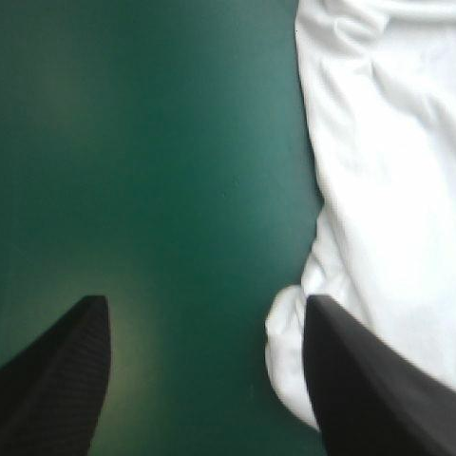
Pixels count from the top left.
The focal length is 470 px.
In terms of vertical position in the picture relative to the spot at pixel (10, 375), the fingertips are further up.
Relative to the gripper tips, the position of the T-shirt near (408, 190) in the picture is higher.
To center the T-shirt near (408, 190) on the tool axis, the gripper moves 0.14 m to the right and 0.03 m down.
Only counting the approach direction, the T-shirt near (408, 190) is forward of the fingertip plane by 0.20 m.
